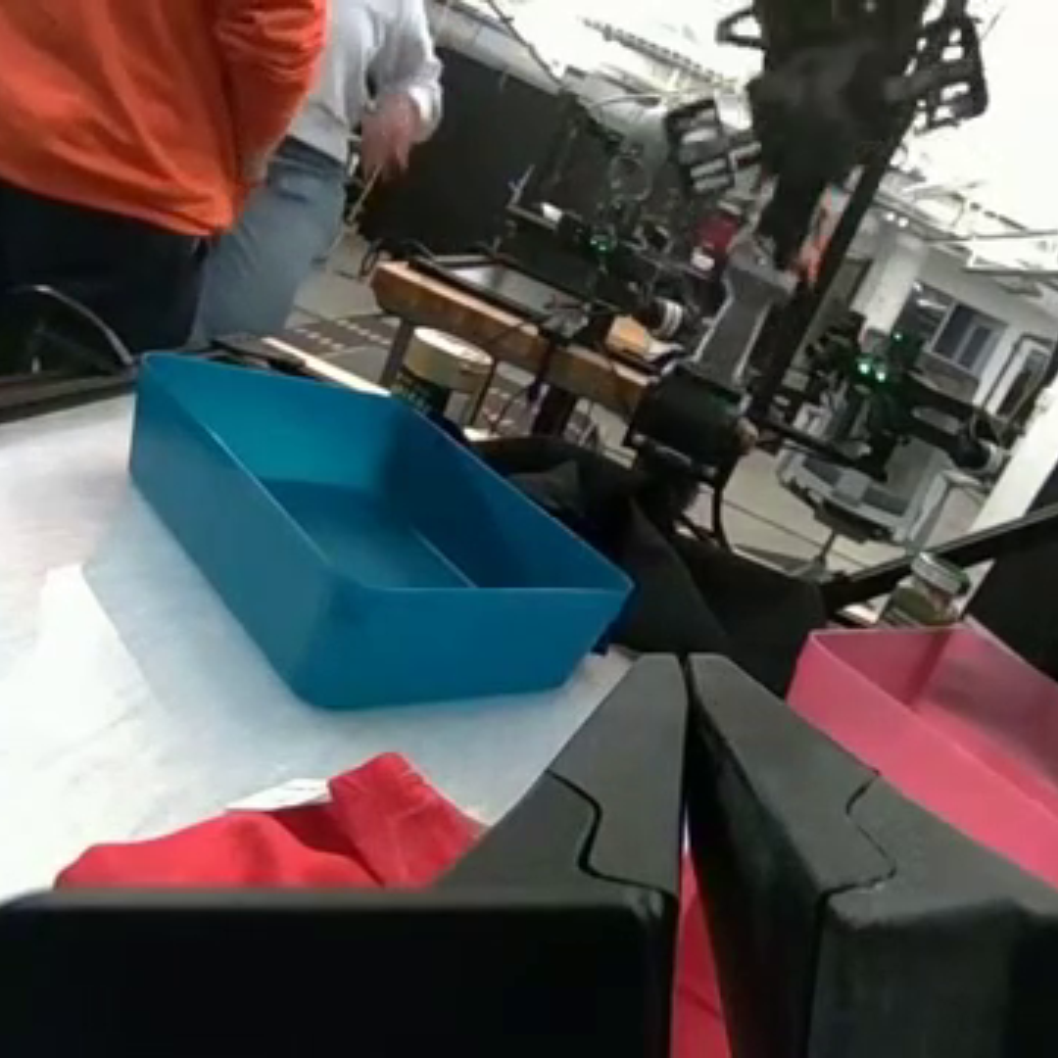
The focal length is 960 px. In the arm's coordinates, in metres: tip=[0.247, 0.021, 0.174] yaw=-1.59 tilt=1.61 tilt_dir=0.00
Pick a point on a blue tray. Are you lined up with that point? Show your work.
Blue tray: pixel (436, 601)
Where the gripper would land if it went straight down: below the picture
Gap right in the picture ≈ -0.040 m
Gap up in the picture ≈ 0.283 m
Picture right, in the arm's axes = (cos(yaw), sin(yaw)) = (cos(-1.59), sin(-1.59)) = (-0.019, -1.000)
Picture up, in the arm's axes = (-sin(yaw), cos(yaw)) = (1.000, -0.019)
Move = gap right × picture right + gap up × picture up = -0.040 × (-0.019, -1.000) + 0.283 × (1.000, -0.019) = (0.284, 0.035) m
New position = tip + move = (0.247, 0.021) + (0.284, 0.035) = (0.531, 0.056) m
Length of the move = √(0.284² + 0.035²) = 0.286 m
Lined up (within 0.02 m)? 0.286 ≥ 0.02, so no
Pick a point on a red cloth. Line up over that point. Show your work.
Red cloth: pixel (377, 839)
Where the gripper would land if it went straight down: below the picture
Gap right in the picture ≈ -0.026 m
Gap up in the picture ≈ 0.169 m
Picture right, in the arm's axes = (cos(yaw), sin(yaw)) = (cos(-1.59), sin(-1.59)) = (-0.019, -1.000)
Picture up, in the arm's axes = (-sin(yaw), cos(yaw)) = (1.000, -0.019)
Move = gap right × picture right + gap up × picture up = -0.026 × (-0.019, -1.000) + 0.169 × (1.000, -0.019) = (0.169, 0.023) m
New position = tip + move = (0.247, 0.021) + (0.169, 0.023) = (0.416, 0.044) m
Length of the move = √(0.169² + 0.023²) = 0.171 m
Lined up already (within 0.02 m)? 0.171 ≥ 0.02, so no
